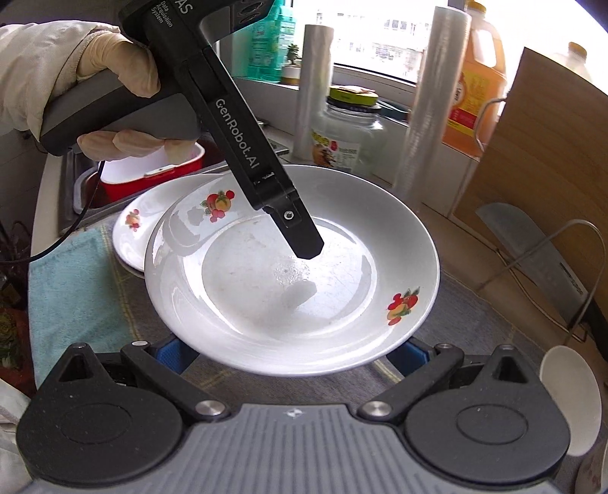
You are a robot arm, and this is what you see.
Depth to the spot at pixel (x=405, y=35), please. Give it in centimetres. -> 42.3 cm
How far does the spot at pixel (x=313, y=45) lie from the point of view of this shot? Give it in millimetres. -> 360 mm
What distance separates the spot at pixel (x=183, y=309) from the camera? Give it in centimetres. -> 12.7 cm
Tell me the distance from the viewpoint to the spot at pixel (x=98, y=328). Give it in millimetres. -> 213 mm
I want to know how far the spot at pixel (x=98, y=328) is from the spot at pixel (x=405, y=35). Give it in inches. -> 28.1 in
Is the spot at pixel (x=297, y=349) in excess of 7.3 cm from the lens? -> Yes
